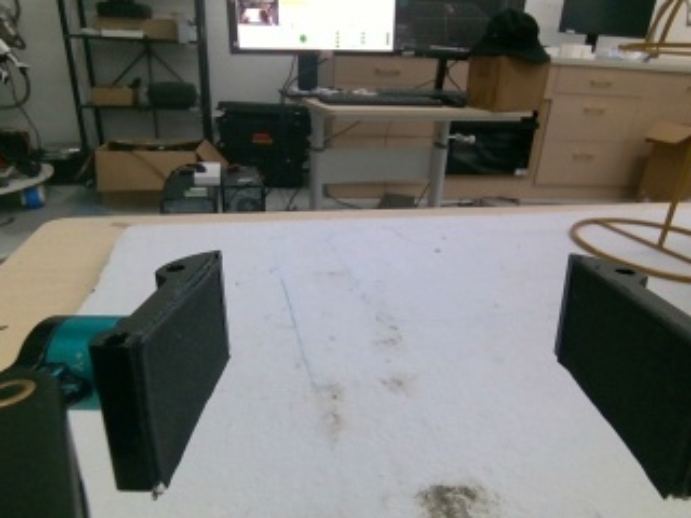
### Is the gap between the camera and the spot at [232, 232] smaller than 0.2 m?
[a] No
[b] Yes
a

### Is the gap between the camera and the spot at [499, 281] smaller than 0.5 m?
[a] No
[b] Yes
b

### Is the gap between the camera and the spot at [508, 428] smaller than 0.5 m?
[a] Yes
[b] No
a

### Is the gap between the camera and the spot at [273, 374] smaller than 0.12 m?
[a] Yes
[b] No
b

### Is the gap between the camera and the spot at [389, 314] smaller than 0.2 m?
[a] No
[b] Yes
a

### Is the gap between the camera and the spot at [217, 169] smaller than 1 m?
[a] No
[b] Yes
a

